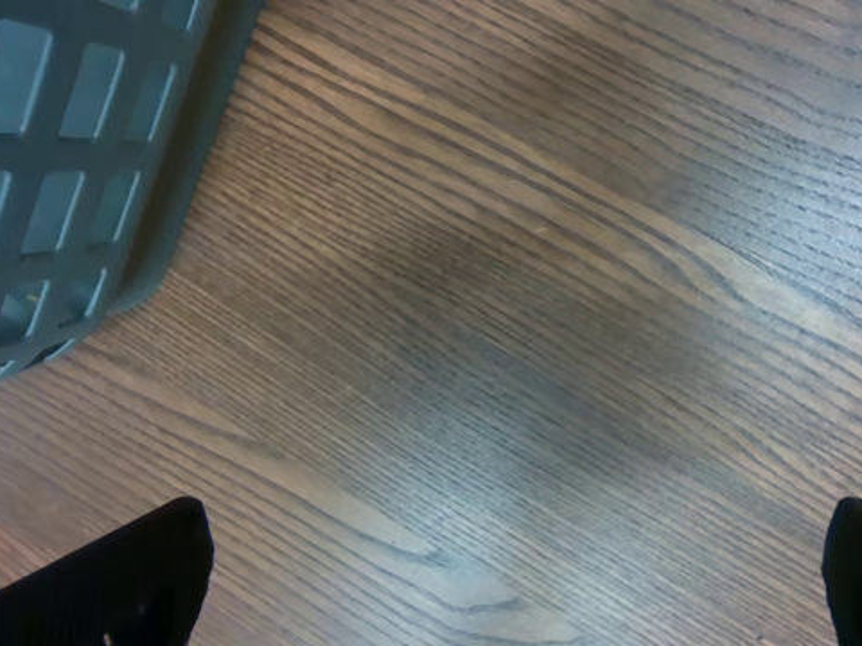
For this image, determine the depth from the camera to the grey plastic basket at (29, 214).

15.9 cm

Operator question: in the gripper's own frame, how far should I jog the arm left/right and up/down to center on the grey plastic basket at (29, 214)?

Left by 13.2 cm and up by 3.0 cm

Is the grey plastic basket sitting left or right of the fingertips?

Left

